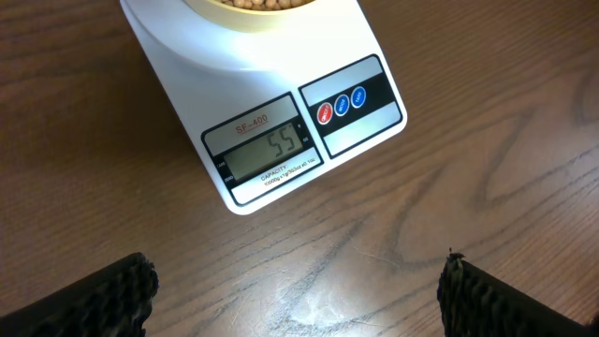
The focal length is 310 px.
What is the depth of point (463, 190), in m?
0.259
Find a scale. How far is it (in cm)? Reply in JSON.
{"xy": [284, 95], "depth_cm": 20.8}
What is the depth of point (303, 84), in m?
0.211
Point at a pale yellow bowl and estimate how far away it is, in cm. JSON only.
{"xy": [244, 20], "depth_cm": 15.4}
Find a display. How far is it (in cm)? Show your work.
Position in the image: (267, 150)
Endpoints: (230, 169), (297, 135)
Apparent size = √((297 - 230)² + (169 - 135)²) = 75 px
Real size ≈ 5.1 cm
Distance = focal length · real size / apparent size = 310 · 5.1 / 75 = 21.1 cm
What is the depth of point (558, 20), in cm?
29.4
